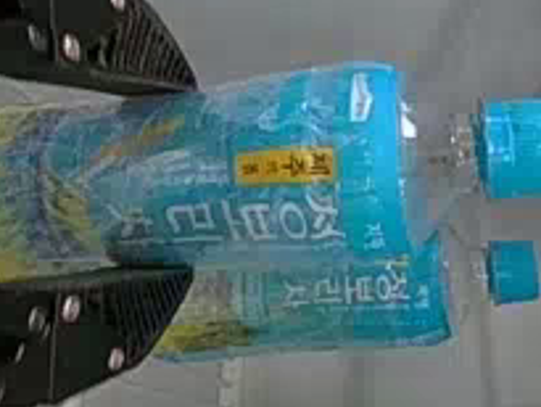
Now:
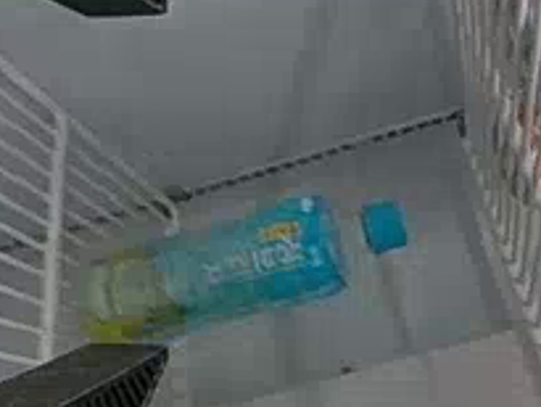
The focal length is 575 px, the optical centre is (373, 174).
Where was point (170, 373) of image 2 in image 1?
[219, 382]
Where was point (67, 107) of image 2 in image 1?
hidden
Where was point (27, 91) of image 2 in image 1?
hidden
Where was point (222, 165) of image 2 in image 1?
hidden
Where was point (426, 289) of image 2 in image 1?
[528, 340]
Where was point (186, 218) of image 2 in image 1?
hidden
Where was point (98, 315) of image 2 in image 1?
hidden
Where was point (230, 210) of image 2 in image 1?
hidden
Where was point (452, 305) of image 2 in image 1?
out of view
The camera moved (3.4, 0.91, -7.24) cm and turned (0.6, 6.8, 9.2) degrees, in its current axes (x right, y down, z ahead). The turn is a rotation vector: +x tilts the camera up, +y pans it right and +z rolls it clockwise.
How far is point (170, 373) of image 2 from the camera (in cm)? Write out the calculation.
Same point in image 1: (219, 382)
Lens distortion: small
Without the rotation = (219, 382) rotated by (-0.6, -6.8, -9.2) degrees = (181, 425)
Parallax in y = 425 − 373 = 52 px
Pixels from centre = 425 − 174 = 251 px
Depth = (focal length × move down − pixels from centre × move ahead) / parallax = (575 × 0.91 − 251 × (-7.24)) / 52 = (523.25 − (-1817.24)) / 52 = 2340.49 / 52 = 45.0 cm
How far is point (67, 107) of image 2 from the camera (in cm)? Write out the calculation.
Same point in image 1: hidden, so can't triangulate
Depth ≈ 39.8 cm
